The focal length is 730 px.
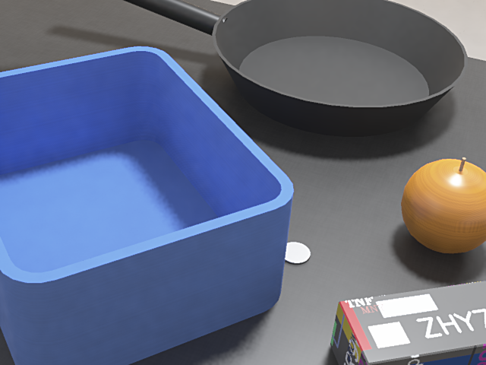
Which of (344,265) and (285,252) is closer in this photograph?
(285,252)

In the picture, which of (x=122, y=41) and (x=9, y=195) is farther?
(x=122, y=41)

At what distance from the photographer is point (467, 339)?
0.41 m

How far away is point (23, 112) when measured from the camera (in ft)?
1.80

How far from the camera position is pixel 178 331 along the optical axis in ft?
1.45

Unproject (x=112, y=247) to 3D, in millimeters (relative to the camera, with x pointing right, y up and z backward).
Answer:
(-91, -45, -511)

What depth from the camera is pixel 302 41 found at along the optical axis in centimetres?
77.9

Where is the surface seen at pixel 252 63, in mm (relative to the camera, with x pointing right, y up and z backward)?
(9, 119, -734)

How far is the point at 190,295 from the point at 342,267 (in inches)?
5.14

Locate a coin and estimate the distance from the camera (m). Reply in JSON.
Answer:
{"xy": [297, 253], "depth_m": 0.518}

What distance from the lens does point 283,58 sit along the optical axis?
74.7 centimetres

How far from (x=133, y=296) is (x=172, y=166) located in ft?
0.66

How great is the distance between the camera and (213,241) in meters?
0.41

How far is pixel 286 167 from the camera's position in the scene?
1.978 feet

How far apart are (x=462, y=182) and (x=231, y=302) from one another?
0.18 meters

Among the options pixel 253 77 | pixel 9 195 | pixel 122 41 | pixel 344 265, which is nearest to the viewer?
pixel 344 265

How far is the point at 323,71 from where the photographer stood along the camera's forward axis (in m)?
0.73

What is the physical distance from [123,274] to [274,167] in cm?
12.0
